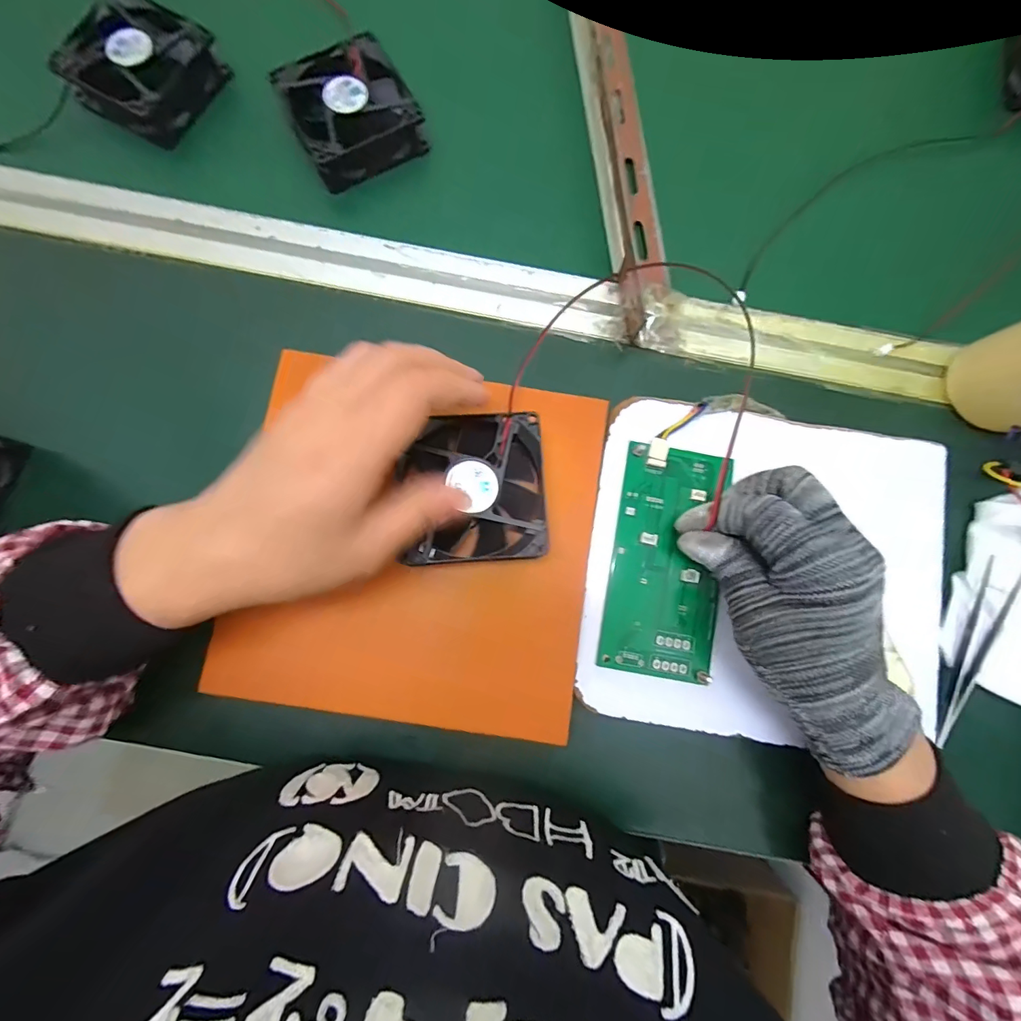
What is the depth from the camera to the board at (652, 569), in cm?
26.6
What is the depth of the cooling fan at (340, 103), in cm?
31.6
